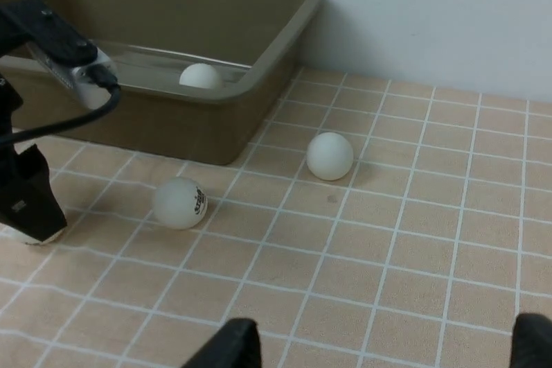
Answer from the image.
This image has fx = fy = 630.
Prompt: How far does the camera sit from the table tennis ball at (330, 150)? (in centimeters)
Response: 51.0

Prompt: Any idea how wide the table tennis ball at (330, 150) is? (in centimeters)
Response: 3.9

